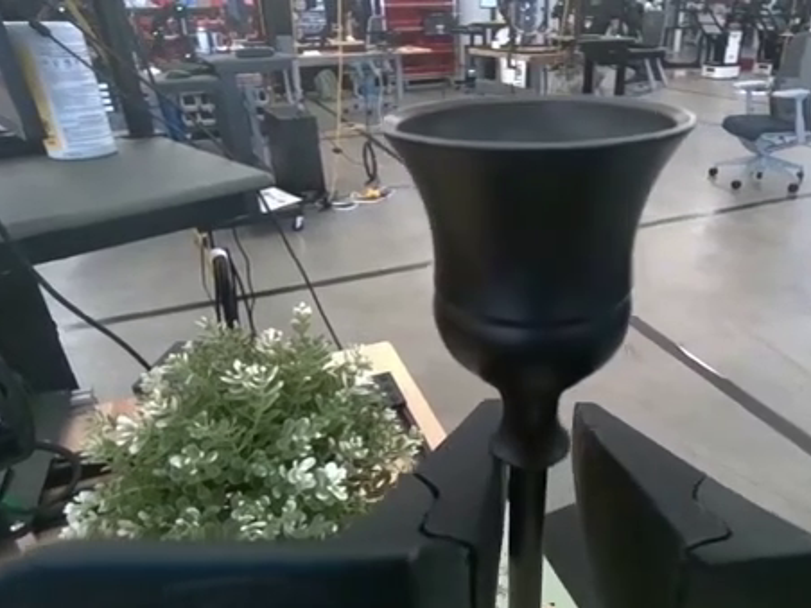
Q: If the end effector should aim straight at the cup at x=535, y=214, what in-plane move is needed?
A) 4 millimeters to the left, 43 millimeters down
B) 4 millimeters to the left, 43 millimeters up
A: B
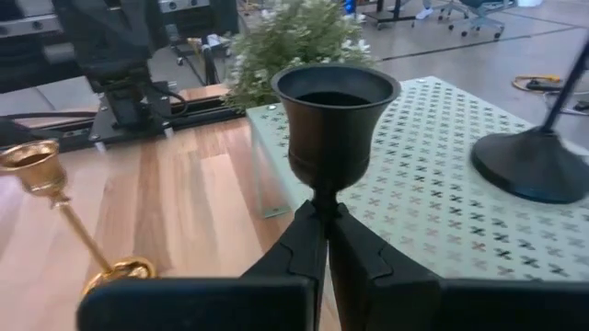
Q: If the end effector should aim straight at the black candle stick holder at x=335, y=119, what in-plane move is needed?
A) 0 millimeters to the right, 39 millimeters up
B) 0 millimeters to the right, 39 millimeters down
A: A
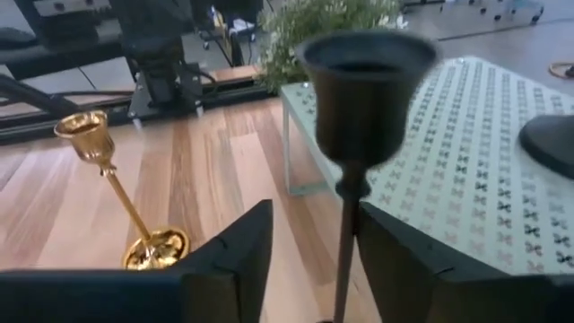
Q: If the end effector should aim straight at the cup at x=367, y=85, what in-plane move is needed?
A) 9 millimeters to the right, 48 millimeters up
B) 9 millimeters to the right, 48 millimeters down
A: A
